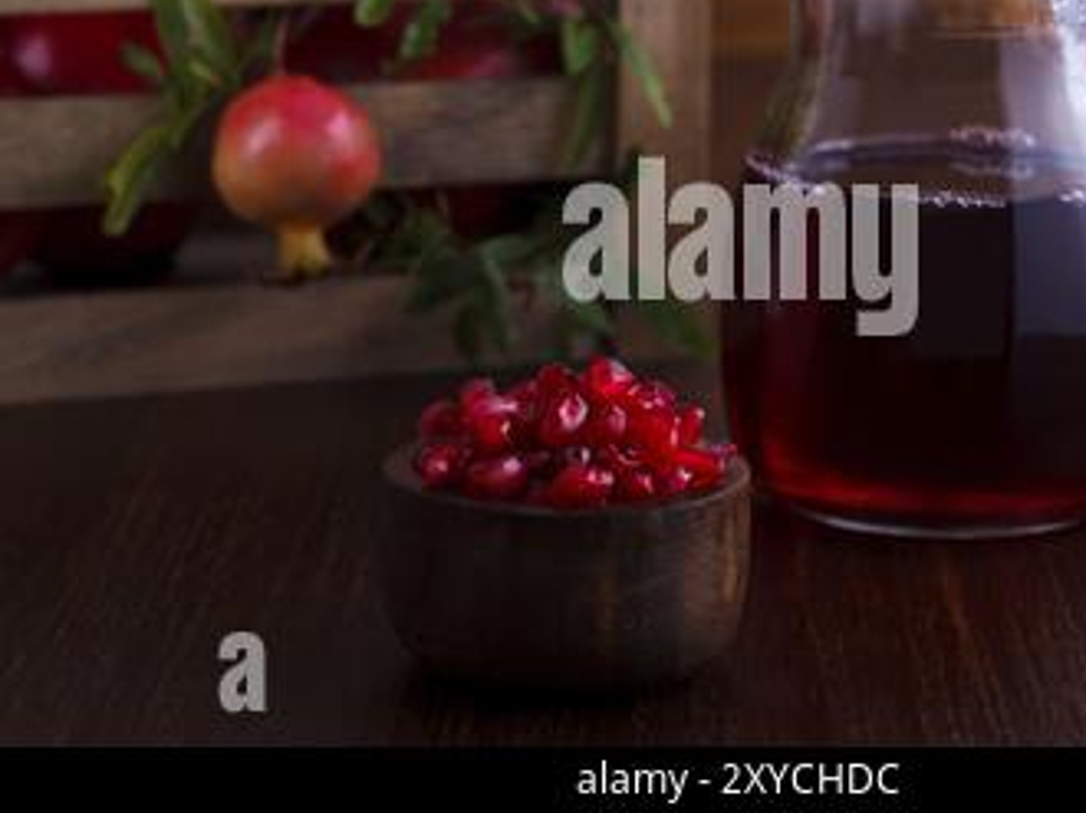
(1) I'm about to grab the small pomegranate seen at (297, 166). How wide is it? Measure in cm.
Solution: 4.2 centimeters
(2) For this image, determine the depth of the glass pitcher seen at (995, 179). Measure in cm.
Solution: 97.6 centimeters
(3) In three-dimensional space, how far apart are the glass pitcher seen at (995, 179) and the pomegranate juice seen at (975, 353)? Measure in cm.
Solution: 4.1 centimeters
